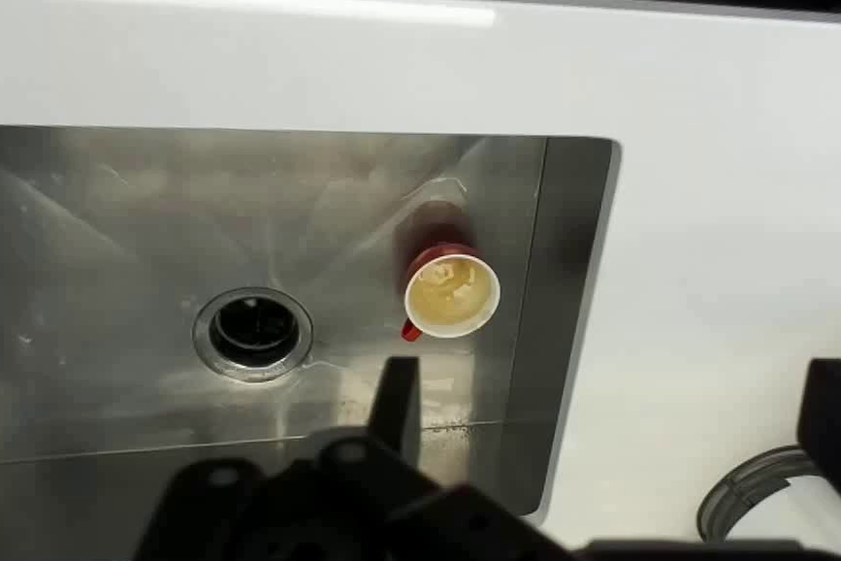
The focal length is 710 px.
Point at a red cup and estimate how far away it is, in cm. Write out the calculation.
Position in the image: (453, 294)
Edge pixels: (404, 291), (500, 291)
Span in pixels = 500 - 404 = 96 px
Real span: about 9.2 cm
Distance from the camera = focal length * real span / span in pixels = 710 * 9.2 / 96 = 68.0 cm
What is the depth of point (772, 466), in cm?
72.8
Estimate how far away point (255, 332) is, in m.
0.727
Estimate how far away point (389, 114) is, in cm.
46.3
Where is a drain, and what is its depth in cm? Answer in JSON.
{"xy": [252, 334], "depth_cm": 72.8}
